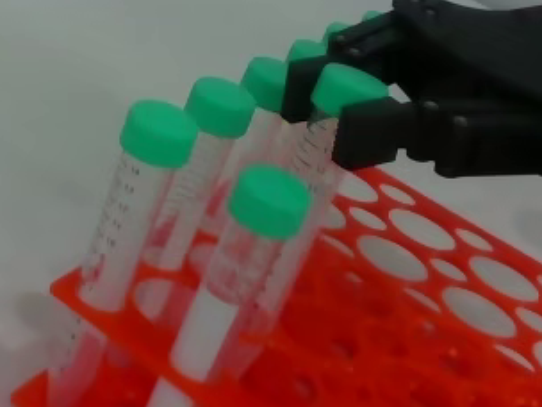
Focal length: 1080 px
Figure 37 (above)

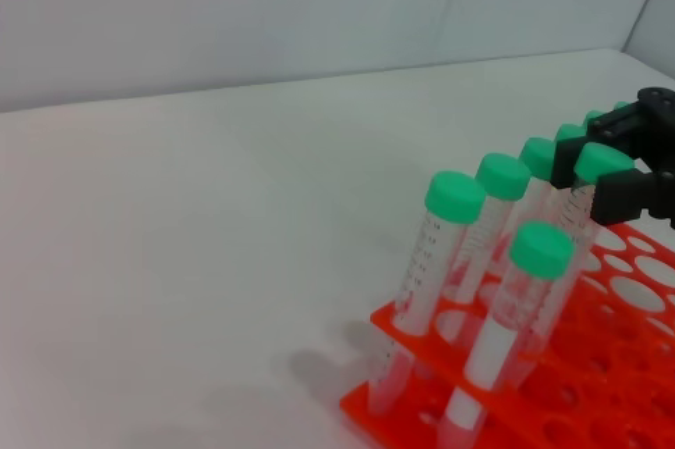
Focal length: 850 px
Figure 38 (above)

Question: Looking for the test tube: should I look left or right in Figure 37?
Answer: Left

